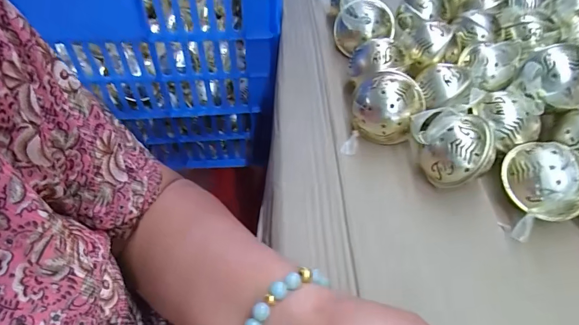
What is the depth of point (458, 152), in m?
0.275
